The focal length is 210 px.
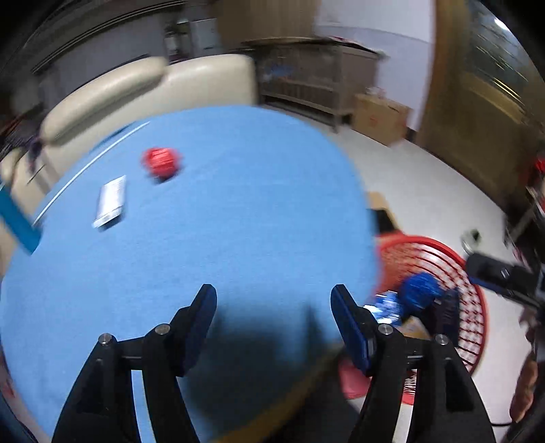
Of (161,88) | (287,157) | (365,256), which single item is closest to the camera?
(365,256)

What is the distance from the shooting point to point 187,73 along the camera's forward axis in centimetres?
55.6

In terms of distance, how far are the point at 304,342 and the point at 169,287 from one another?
0.137 meters

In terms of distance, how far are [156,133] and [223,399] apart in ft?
2.001

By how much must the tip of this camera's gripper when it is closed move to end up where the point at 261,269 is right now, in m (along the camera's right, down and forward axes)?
(-0.009, -0.001, 0.065)

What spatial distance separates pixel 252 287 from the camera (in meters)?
0.184

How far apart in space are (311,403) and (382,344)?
113mm

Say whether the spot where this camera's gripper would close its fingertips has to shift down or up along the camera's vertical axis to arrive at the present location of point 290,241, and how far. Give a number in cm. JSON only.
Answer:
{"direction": "up", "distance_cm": 2.7}

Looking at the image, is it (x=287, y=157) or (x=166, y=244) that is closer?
(x=166, y=244)

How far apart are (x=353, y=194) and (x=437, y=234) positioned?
1.111 m

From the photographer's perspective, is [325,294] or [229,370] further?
[325,294]

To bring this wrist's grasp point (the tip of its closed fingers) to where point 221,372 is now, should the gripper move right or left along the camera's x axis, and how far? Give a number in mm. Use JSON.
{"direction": "left", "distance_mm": 40}

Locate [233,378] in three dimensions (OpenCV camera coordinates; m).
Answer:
(-0.030, 0.112, 0.133)

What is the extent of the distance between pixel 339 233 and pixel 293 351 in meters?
0.130

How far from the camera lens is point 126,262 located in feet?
0.672

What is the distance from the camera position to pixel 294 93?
182.8cm

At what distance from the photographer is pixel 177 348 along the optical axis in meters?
0.066

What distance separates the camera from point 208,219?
240 millimetres

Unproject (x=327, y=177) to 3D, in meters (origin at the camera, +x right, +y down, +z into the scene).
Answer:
(0.079, -0.079, 0.281)

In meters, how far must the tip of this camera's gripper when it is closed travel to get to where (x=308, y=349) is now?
0.066

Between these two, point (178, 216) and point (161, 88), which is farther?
point (161, 88)

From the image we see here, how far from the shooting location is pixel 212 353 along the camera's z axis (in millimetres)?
146

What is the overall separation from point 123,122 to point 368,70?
204.2 centimetres

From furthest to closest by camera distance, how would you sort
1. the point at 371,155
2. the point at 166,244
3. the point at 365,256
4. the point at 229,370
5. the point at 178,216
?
the point at 371,155 > the point at 178,216 > the point at 166,244 > the point at 365,256 > the point at 229,370

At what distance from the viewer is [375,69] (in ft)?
4.630

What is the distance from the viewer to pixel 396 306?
0.278 metres

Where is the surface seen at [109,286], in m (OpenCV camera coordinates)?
(-0.190, 0.061, 0.184)
